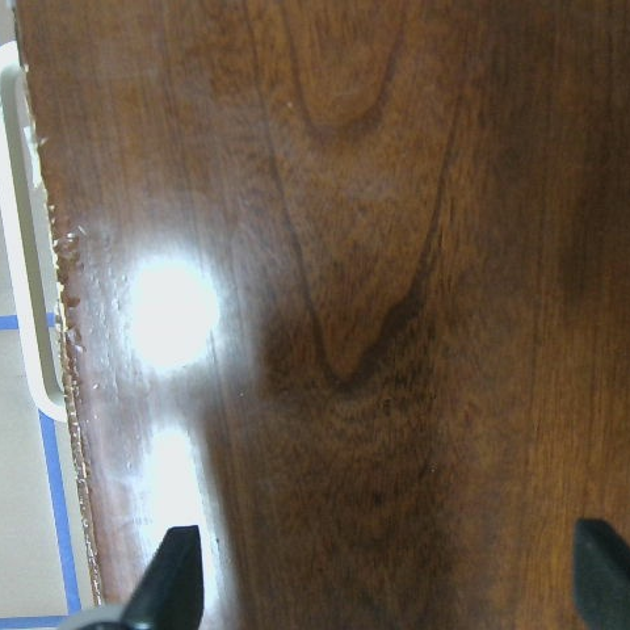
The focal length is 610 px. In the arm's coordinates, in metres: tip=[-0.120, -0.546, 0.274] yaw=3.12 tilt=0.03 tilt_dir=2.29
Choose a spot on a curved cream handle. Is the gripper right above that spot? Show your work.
Curved cream handle: at (4, 71)
Going straight down, the gripper lands at: (366, 444)
Offset right in the image ≈ -0.148 m
Offset up in the image ≈ 0.149 m
Image right, in the arm's axes = (cos(yaw), sin(yaw)) = (cos(3.12), sin(3.12)) = (-1.000, 0.022)
Image up, in the arm's axes = (-sin(yaw), cos(yaw)) = (-0.022, -1.000)
Move = offset right × image right + offset up × image up = -0.148 × (-1.000, 0.022) + 0.149 × (-0.022, -1.000) = (0.145, -0.152) m
Goal = tip + move = (-0.120, -0.546) + (0.145, -0.152) = (0.025, -0.698) m
Length of the move = √(0.145² + (-0.152)²) = 0.210 m
Lined up (within 0.02 m)? 0.210 ≥ 0.02, so no
